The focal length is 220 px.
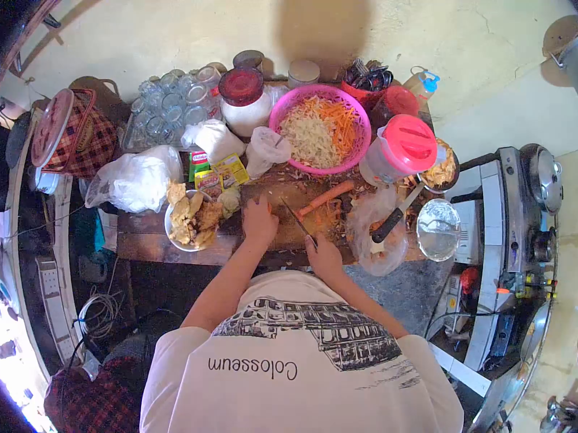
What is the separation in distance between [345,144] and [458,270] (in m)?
1.379

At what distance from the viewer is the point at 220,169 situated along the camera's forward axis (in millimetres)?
572

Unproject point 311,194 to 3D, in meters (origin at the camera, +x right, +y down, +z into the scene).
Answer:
(0.058, -0.056, 0.576)

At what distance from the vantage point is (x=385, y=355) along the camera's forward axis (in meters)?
0.204

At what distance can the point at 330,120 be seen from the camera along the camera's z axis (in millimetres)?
559

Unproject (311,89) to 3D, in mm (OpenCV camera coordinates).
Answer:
(57, -356, 549)

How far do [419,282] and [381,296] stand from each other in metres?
0.312

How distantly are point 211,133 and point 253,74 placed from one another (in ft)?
0.548

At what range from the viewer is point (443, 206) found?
1.753 ft

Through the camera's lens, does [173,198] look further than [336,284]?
Yes

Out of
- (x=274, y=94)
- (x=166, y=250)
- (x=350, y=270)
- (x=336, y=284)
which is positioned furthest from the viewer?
(x=350, y=270)

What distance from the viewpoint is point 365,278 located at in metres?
1.280

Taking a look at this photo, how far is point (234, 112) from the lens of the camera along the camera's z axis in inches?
19.81

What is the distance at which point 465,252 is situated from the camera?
3.885ft

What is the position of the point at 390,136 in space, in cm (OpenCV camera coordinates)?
(19.6, -15.8, 38.5)

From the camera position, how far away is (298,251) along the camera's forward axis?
573mm

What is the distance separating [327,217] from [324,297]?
244 millimetres

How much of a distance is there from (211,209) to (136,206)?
211mm

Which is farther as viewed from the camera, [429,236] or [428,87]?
[429,236]

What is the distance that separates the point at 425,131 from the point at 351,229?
0.309 metres

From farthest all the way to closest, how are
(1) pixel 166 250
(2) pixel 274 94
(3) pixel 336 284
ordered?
(1) pixel 166 250
(2) pixel 274 94
(3) pixel 336 284

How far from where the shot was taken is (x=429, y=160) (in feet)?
1.269

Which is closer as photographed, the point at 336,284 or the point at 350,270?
the point at 336,284
